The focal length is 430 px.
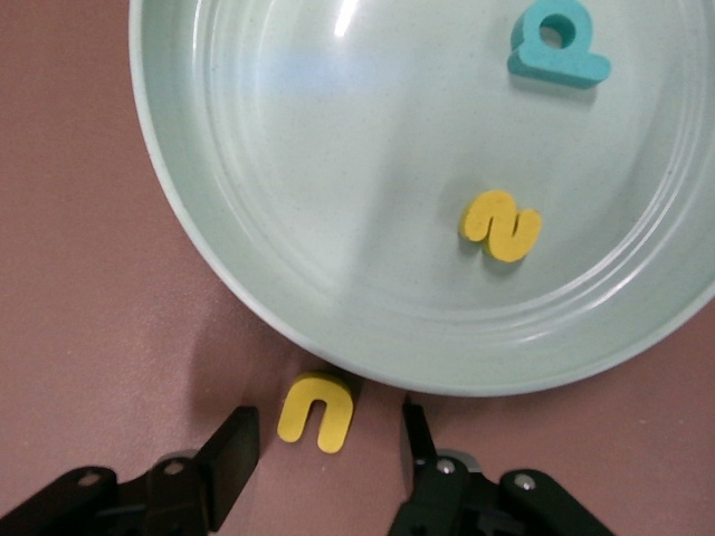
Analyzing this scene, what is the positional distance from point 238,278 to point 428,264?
63 mm

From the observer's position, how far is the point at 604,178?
150 mm

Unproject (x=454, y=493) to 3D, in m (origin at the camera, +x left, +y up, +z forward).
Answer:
(-0.023, -0.054, 0.103)

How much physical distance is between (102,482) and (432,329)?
0.331 feet

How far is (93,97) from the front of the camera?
0.14m

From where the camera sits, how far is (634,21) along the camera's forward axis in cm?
14.6

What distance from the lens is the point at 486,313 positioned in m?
0.15

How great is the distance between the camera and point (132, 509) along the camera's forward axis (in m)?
0.10

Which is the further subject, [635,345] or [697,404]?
[697,404]

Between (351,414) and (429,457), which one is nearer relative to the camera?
(429,457)

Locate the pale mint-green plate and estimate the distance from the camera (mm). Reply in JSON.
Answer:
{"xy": [228, 279], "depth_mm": 121}

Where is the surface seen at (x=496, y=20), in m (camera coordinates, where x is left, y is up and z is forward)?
(-0.046, 0.084, 0.144)

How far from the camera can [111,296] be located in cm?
14.8

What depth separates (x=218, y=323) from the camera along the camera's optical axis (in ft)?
0.49

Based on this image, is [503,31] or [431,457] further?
[503,31]

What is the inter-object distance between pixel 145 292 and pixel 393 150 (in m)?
0.10

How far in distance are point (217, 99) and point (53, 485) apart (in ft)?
0.38

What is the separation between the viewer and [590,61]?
0.457 feet
